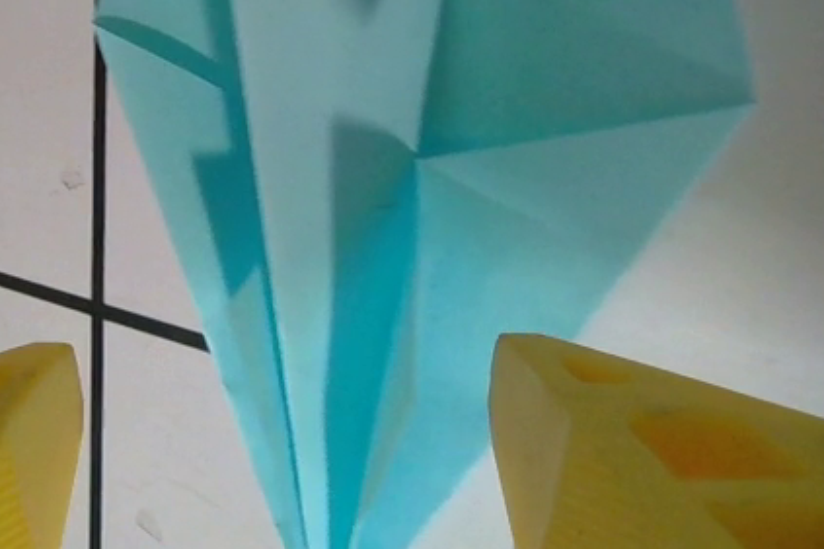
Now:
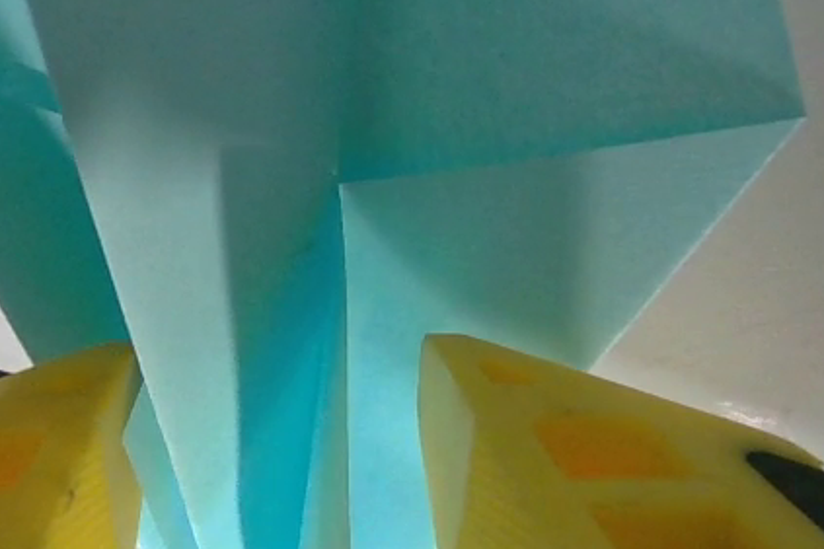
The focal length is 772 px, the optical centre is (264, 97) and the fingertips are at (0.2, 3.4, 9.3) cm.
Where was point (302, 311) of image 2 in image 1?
[382, 257]
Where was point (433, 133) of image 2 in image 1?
[485, 113]
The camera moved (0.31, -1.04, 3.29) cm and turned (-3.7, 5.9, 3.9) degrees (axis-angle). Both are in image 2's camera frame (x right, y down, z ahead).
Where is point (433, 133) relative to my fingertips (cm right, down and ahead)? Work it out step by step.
Same point in image 1: (485, 113)
Lens distortion: small
Without the rotation = (485, 113) rotated by (3.7, -5.9, -3.9) degrees = (400, 51)
Parallax in y = 51 - 133 = -82 px
Pixels from centre = 51 - 97 = -46 px
Depth = (focal length · move down - pixels from centre · move ahead) / parallax = (772 · (-1.04) - (-46) · 3.29) / (-82) = (-802.88 - (-151.34)) / (-82) = -651.54 / (-82) = 7.9 cm
Right of the camera = (x - centre x) · depth / focal length = (433 - 264) · 7.9 / 772 = 1.7 cm
Down from the camera = (y - centre y) · depth / focal length = (133 - 97) · 7.9 / 772 = 0.4 cm
Offset = (right, down, depth) - fingertips = (1.7, 0.4, 7.9) - (0.2, 3.4, 9.3) = (1.5, -3.0, -1.4) cm
Between the fingers? no
